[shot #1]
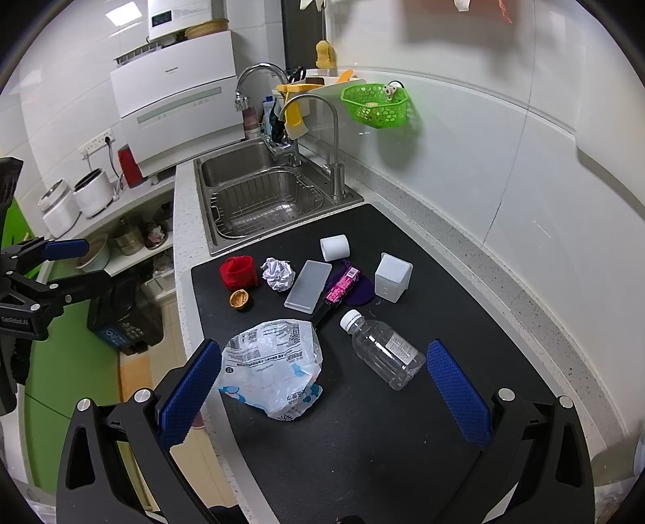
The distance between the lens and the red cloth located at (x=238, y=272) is 15.4 inches.
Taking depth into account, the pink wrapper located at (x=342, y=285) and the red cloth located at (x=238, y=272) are 6.8 inches apart.
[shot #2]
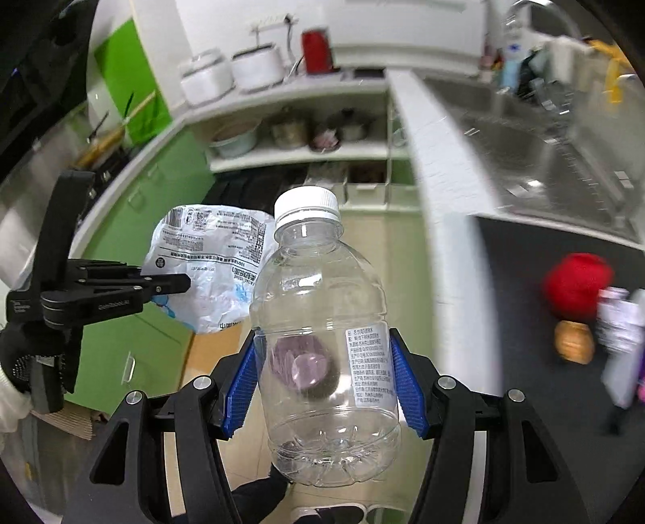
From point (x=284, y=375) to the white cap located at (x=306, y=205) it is 2.8 inches.
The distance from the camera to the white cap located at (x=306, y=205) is 4.1 inches.
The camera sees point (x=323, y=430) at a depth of 3.1 inches.
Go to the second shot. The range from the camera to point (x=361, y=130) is 40.6 inches.
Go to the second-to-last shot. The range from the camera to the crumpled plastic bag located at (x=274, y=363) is 11.8 inches.
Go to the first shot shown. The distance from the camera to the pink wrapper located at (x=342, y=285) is 15.6 inches.
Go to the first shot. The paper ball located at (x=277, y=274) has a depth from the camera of 15.8 inches.
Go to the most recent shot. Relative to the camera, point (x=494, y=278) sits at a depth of 7.1 inches.
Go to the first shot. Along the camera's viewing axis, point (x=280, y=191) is 32.0 inches out.
